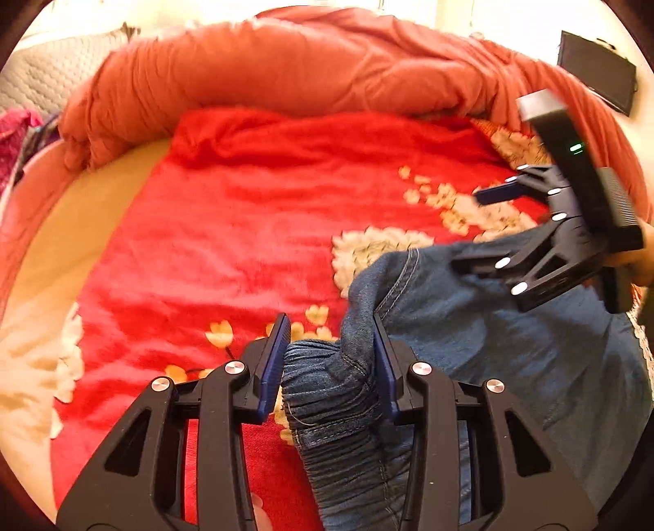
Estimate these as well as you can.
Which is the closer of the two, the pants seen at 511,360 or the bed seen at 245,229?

the pants

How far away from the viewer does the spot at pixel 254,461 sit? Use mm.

around 99 millimeters

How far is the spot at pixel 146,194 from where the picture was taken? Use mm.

around 237 millimeters

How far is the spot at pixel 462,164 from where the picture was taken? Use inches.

around 14.6 inches

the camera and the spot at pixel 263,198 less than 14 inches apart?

yep

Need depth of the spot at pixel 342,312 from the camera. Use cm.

around 17.7 centimeters

